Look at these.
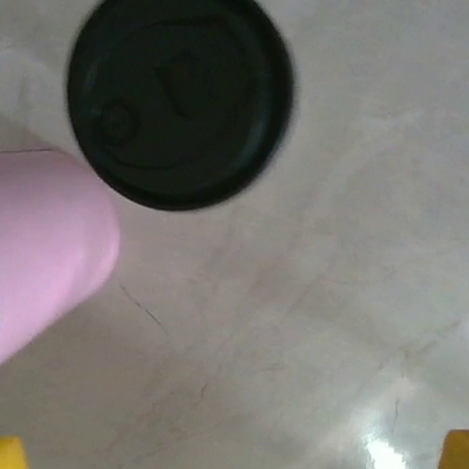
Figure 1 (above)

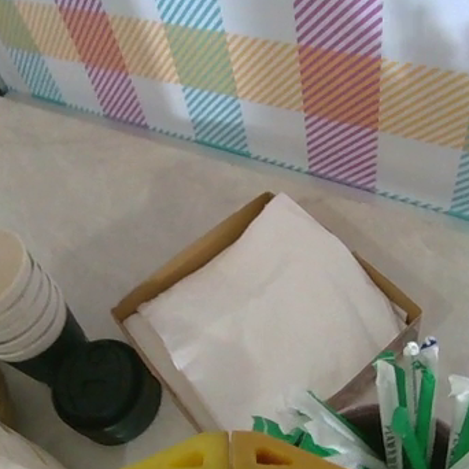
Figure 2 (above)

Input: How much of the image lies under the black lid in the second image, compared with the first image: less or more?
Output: Less
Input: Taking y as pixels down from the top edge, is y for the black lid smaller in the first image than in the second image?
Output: Yes
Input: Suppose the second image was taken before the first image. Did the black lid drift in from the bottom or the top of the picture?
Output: The bottom
